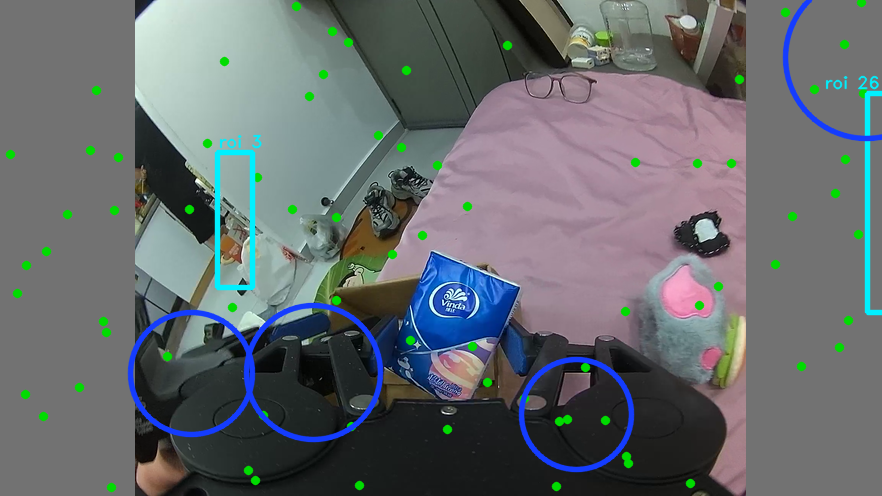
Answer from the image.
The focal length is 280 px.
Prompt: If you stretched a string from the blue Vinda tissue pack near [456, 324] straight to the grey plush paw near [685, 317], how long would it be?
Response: ~0.161 m

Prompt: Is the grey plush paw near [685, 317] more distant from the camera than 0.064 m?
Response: yes

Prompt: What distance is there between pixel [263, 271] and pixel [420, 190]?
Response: Around 0.768 m.

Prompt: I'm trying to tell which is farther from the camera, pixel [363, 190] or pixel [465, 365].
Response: Pixel [363, 190] is the more distant one.

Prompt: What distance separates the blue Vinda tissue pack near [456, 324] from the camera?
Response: Looks like 0.118 m.

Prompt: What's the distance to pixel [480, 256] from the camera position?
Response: Close to 0.319 m.

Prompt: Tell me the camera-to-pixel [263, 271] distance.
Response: Around 1.049 m.

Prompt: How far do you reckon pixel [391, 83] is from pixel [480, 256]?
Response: 1.335 m

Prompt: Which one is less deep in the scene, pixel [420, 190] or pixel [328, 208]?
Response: Pixel [420, 190] is in front.

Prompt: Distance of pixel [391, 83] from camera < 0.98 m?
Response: no

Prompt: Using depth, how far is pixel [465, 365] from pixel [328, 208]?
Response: Around 1.267 m.

